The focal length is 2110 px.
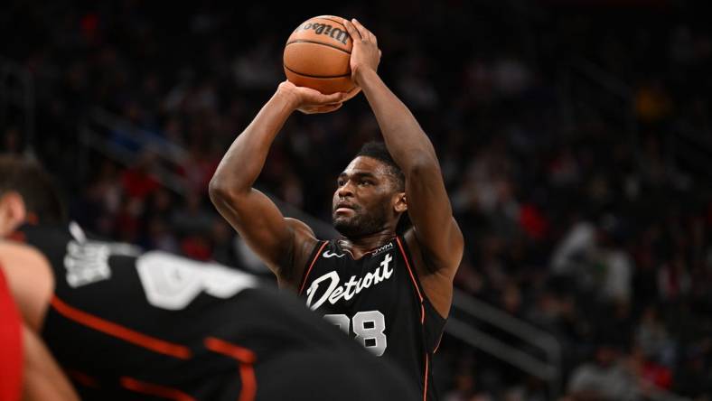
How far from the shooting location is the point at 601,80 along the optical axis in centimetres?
3412

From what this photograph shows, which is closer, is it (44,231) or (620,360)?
(44,231)

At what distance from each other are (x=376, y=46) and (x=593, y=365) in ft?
34.6

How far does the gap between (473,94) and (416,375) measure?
24.5m

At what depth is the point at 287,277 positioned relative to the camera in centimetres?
908

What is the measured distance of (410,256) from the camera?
8.67m

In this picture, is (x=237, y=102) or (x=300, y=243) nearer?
(x=300, y=243)

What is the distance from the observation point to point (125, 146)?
24234 mm

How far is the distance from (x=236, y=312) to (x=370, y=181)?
4.17m

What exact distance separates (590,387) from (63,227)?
270 centimetres

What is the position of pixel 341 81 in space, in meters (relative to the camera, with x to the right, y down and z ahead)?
(-0.06, -0.52, 9.30)

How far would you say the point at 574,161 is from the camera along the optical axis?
97.4 feet

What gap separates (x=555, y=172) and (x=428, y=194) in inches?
836

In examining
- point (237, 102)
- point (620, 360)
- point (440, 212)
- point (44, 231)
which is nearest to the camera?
point (44, 231)

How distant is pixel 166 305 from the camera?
5.09 meters

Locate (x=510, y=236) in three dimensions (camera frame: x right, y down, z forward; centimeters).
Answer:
(187, 43, 2561)

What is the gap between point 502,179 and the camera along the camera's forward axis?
27500mm

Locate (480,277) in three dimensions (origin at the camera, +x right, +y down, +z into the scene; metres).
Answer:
(1.37, 0.85, 23.27)

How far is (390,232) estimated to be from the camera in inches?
368

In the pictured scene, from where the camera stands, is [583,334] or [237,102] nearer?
[583,334]

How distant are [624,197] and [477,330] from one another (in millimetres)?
6895

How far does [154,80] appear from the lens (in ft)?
88.8

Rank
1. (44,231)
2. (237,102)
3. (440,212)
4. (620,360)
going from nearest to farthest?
(44,231) → (440,212) → (620,360) → (237,102)
